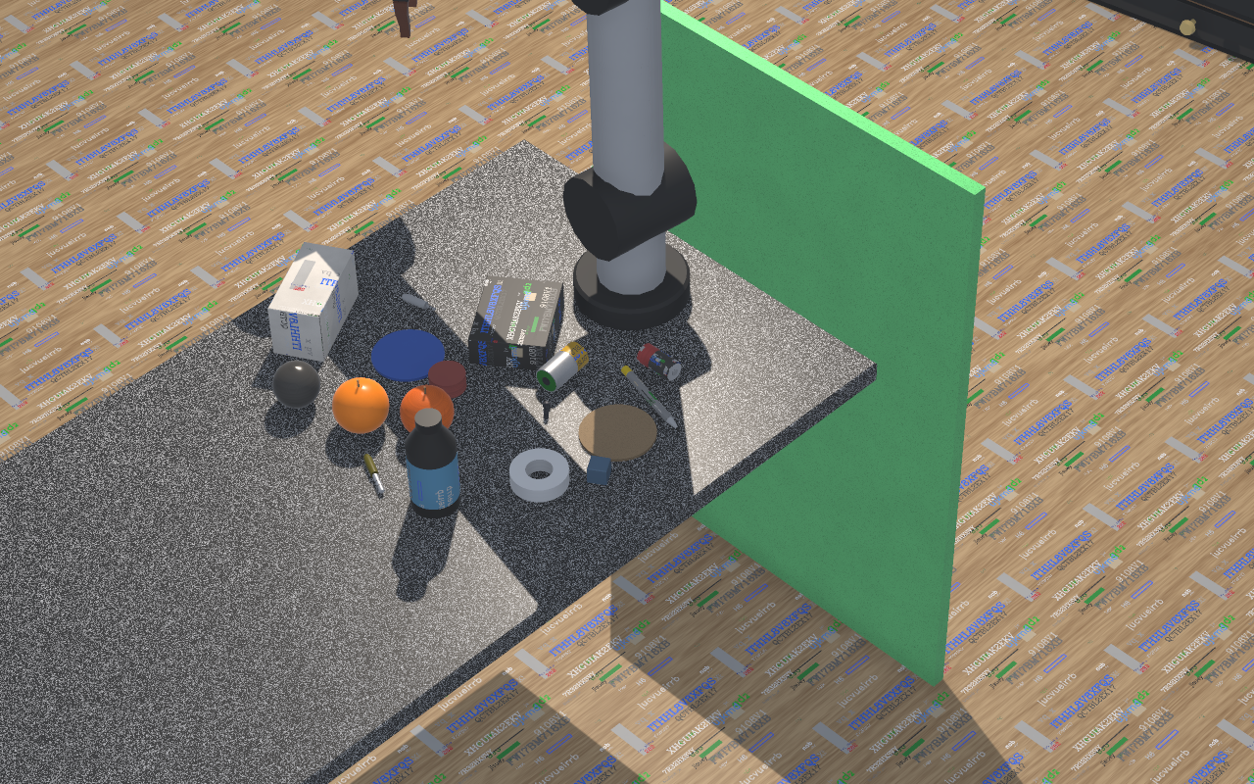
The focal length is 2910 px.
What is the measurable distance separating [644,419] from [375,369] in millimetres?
336

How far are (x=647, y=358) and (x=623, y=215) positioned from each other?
0.584 ft

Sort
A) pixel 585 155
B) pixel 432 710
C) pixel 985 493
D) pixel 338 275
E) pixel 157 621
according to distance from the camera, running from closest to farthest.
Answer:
pixel 157 621, pixel 338 275, pixel 432 710, pixel 985 493, pixel 585 155

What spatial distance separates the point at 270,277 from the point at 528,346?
1323 millimetres

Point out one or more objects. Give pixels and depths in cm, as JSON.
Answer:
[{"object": "coaster", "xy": [407, 355], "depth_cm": 349.8}, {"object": "bottle", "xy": [432, 466], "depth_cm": 324.7}]

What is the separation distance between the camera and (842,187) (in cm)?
360.9

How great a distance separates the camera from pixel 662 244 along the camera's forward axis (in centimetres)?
350.2

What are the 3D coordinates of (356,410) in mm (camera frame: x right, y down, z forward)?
(-314, 21, 3364)

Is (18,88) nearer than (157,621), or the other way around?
(157,621)

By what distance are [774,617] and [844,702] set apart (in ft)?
0.60

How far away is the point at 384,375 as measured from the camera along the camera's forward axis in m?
3.48

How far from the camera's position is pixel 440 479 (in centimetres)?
326.3

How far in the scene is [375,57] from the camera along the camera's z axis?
201.15 inches

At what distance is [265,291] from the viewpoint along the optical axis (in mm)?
4664

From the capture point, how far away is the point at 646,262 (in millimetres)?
3493

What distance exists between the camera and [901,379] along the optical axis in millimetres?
3723

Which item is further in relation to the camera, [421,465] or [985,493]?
[985,493]

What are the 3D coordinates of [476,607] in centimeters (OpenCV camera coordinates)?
(-16.6, 23.7, 320.5)
